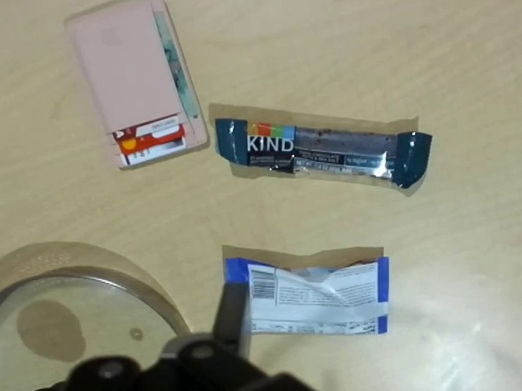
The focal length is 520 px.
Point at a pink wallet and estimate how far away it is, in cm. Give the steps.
Location: (134, 69)
Opposite edges: (93, 96), (185, 65)
Apparent size = √((185 - 93)² + (96 - 65)²) = 97 px
Actual size ≈ 7.6 cm
Depth = focal length · actual size / apparent size = 520 · 7.6 / 97 = 40.7 cm
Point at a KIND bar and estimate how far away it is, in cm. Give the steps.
Location: (285, 149)
Opposite edges: (217, 146), (427, 161)
Apparent size = √((427 - 217)² + (161 - 146)²) = 211 px
Actual size ≈ 15.9 cm
Depth = focal length · actual size / apparent size = 520 · 15.9 / 211 = 39.2 cm
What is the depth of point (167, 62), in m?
0.387
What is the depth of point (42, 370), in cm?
47.7
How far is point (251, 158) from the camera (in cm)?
39.7
